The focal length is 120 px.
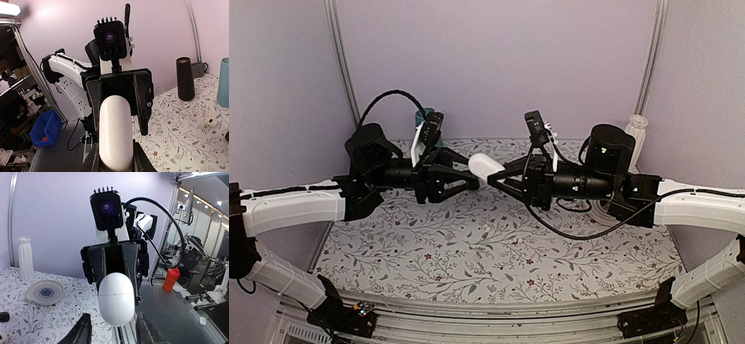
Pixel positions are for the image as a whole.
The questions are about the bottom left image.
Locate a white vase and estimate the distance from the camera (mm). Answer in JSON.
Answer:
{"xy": [25, 258], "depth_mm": 530}

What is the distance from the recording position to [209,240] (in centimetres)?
374.0

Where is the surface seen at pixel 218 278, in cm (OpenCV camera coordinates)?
(232.1, 50.0, 195.7)

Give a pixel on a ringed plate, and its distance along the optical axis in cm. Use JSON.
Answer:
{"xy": [46, 292], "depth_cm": 52.7}

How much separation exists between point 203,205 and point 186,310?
459.1cm

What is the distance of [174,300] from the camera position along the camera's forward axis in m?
0.680

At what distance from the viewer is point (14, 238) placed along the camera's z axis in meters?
0.629

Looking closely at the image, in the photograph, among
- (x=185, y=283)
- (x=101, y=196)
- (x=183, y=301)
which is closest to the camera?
(x=101, y=196)

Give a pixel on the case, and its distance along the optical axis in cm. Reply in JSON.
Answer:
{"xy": [116, 299], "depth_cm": 6.9}

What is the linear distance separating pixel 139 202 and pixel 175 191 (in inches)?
10.45

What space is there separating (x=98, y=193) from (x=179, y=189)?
30.12 inches

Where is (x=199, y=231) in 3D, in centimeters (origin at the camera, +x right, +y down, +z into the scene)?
(321.0, -91.3, 370.9)

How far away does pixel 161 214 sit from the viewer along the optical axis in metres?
0.705

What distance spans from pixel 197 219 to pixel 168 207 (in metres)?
4.094

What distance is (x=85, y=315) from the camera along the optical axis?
8.6 centimetres

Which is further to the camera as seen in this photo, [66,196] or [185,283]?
[185,283]

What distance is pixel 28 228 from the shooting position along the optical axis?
24.51 inches

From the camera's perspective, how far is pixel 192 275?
5.245 feet

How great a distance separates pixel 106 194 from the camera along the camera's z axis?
12.4 centimetres

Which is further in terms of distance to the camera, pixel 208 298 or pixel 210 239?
pixel 210 239
